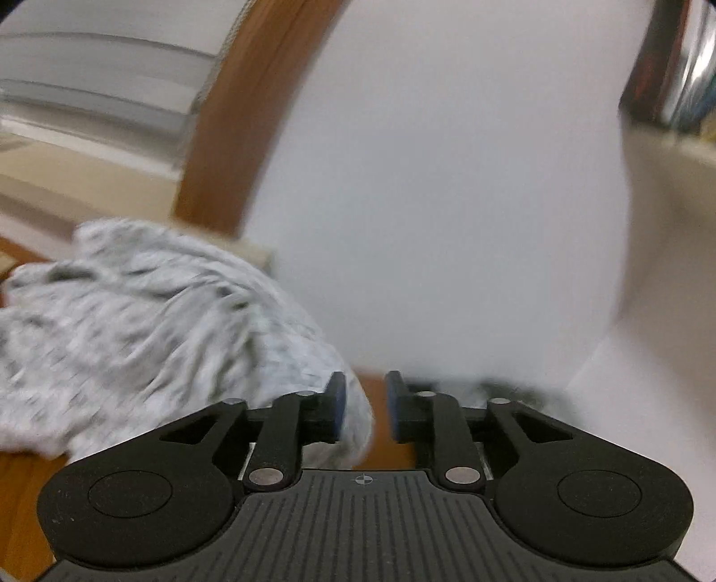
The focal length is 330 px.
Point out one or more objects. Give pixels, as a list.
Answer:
- garment (134, 336)

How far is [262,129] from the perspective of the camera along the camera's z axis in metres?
0.255

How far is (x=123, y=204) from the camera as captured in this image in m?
0.247

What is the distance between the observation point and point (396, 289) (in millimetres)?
365

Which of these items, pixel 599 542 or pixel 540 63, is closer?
pixel 599 542

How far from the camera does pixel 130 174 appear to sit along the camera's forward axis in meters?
0.308

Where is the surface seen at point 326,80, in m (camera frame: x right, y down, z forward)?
(-0.036, -0.195, 0.246)

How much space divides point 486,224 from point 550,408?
0.959 feet

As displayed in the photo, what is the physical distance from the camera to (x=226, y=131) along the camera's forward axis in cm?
24.1

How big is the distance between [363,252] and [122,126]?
0.351m

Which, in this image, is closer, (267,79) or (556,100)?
(267,79)

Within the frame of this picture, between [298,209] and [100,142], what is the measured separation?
31.2 centimetres

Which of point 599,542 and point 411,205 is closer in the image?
point 599,542

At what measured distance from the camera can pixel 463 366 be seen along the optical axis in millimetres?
442

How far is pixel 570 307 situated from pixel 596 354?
137 millimetres

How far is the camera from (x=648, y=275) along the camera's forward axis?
15.82 inches

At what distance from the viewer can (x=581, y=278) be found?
40.1 centimetres

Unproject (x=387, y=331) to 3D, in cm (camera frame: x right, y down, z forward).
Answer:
(2.4, 3.4, 39.1)
